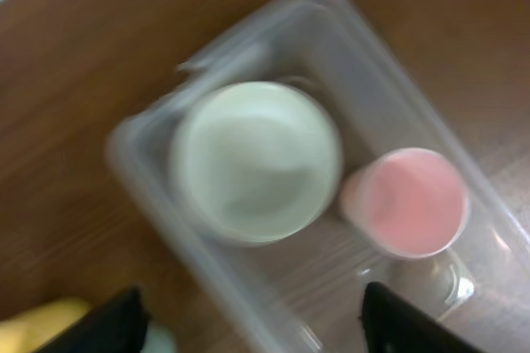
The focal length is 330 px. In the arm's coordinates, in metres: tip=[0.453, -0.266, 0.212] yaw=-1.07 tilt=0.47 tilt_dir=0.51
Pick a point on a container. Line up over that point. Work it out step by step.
Container: pixel (287, 285)
Where the gripper would land: (258, 231)
Offset right in the picture ≈ 0.028 m
Offset up in the picture ≈ -0.061 m
Picture right, in the arm's axes = (cos(yaw), sin(yaw)) = (cos(-1.07), sin(-1.07)) = (0.480, -0.877)
Picture up, in the arm's axes = (-sin(yaw), cos(yaw)) = (0.877, 0.480)
Move = offset right × picture right + offset up × picture up = 0.028 × (0.480, -0.877) + (-0.061) × (0.877, 0.480) = (-0.040, -0.054) m
Target = tip + move = (0.453, -0.266) + (-0.040, -0.054) = (0.413, -0.320) m
Distance to move = √((-0.040)² + (-0.054)²) = 0.067 m
Lined up before the move (within 0.02 m)? 0.067 ≥ 0.02, so no
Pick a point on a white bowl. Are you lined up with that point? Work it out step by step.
White bowl: pixel (257, 161)
Where the gripper would land: (258, 231)
Offset right in the picture ≈ 0.000 m
Offset up in the picture ≈ 0.054 m
Picture right, in the arm's axes = (cos(yaw), sin(yaw)) = (cos(-1.07), sin(-1.07)) = (0.480, -0.877)
Picture up, in the arm's axes = (-sin(yaw), cos(yaw)) = (0.877, 0.480)
Move = offset right × picture right + offset up × picture up = 0.000 × (0.480, -0.877) + 0.054 × (0.877, 0.480) = (0.047, 0.026) m
Target = tip + move = (0.453, -0.266) + (0.047, 0.026) = (0.500, -0.240) m
Distance to move = √(0.047² + 0.026²) = 0.054 m
Lined up (within 0.02 m)? 0.054 ≥ 0.02, so no
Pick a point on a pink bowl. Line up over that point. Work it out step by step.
Pink bowl: pixel (404, 198)
Where the gripper would land: (258, 231)
Offset right in the picture ≈ 0.099 m
Offset up in the picture ≈ 0.025 m
Picture right, in the arm's axes = (cos(yaw), sin(yaw)) = (cos(-1.07), sin(-1.07)) = (0.480, -0.877)
Picture up, in the arm's axes = (-sin(yaw), cos(yaw)) = (0.877, 0.480)
Move = offset right × picture right + offset up × picture up = 0.099 × (0.480, -0.877) + 0.025 × (0.877, 0.480) = (0.069, -0.075) m
Target = tip + move = (0.453, -0.266) + (0.069, -0.075) = (0.522, -0.341) m
Distance to move = √(0.069² + (-0.075)²) = 0.102 m
Lined up before the move (within 0.02 m)? 0.102 ≥ 0.02, so no
